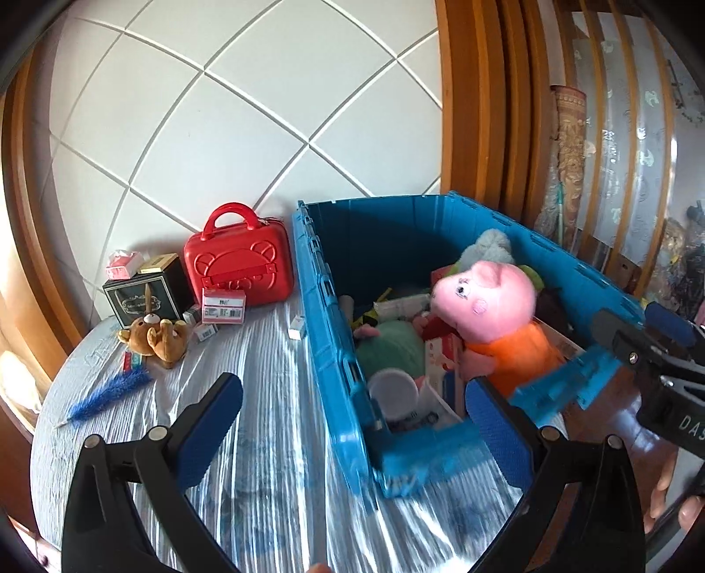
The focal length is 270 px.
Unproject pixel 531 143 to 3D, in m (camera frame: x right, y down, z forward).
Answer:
(0.682, -0.574, 0.725)

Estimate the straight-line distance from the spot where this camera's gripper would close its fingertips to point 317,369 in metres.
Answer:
0.080

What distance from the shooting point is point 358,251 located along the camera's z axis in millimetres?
658

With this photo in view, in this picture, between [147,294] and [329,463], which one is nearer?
[329,463]

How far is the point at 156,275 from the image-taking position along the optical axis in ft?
1.963

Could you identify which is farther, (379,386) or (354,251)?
(354,251)

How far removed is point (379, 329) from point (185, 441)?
0.874 feet

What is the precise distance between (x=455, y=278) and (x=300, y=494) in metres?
0.380

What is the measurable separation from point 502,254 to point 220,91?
80.3 centimetres

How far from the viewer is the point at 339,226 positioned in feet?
2.030

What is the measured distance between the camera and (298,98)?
2.010ft

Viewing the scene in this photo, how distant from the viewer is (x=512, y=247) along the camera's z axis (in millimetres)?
443

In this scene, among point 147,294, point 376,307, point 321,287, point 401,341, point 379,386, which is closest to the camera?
point 379,386

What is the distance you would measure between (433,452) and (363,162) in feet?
2.673

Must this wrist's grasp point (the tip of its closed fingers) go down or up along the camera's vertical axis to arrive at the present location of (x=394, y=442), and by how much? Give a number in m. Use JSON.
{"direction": "down", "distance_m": 0.048}

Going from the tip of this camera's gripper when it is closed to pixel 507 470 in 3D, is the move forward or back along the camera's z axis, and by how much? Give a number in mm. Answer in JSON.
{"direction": "back", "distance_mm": 65}

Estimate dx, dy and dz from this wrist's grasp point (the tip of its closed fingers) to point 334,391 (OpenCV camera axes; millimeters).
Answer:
(-10, 29, 43)

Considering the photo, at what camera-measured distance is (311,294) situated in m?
0.273

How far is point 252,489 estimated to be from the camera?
33.0 cm

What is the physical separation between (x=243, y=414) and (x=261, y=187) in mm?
617

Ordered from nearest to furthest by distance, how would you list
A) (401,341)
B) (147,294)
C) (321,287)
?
1. (321,287)
2. (401,341)
3. (147,294)

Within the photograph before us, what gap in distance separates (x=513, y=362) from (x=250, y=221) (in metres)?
0.648

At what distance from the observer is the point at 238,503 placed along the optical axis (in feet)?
1.000

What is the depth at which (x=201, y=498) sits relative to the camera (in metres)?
0.300

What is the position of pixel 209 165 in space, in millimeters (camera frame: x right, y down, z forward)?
(-412, -381, 641)

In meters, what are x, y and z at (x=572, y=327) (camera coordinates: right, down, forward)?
(0.349, 0.049, 0.316)

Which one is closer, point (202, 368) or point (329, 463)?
point (329, 463)
